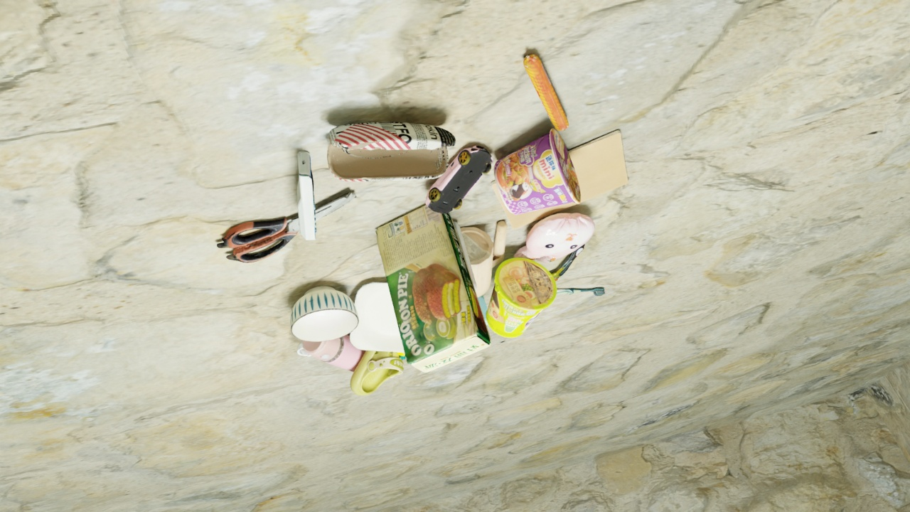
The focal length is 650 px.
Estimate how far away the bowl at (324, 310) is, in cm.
113.8
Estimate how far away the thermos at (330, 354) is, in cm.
130.2
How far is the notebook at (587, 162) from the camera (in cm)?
104.5
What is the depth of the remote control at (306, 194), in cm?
87.7
